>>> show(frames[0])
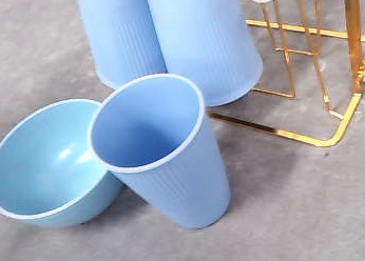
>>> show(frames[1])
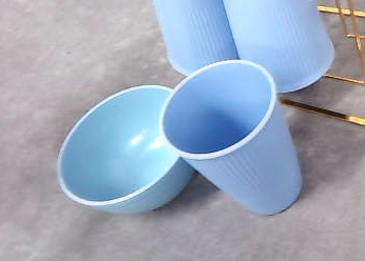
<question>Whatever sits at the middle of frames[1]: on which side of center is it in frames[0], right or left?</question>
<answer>left</answer>
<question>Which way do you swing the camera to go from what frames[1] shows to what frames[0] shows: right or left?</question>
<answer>right</answer>
